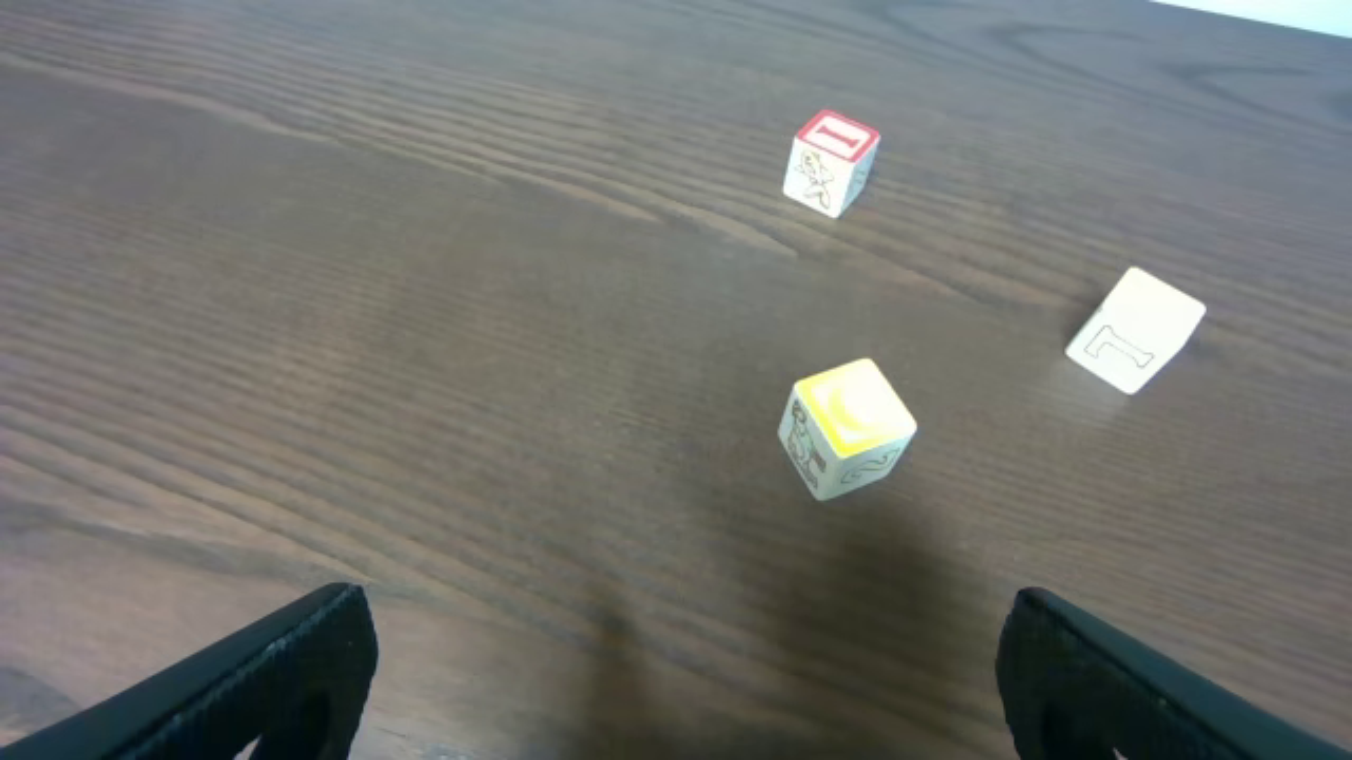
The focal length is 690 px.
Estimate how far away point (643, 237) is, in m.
0.30
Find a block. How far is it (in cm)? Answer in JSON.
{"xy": [848, 425], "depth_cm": 21.0}
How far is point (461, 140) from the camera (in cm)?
32.7
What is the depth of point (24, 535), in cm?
20.0
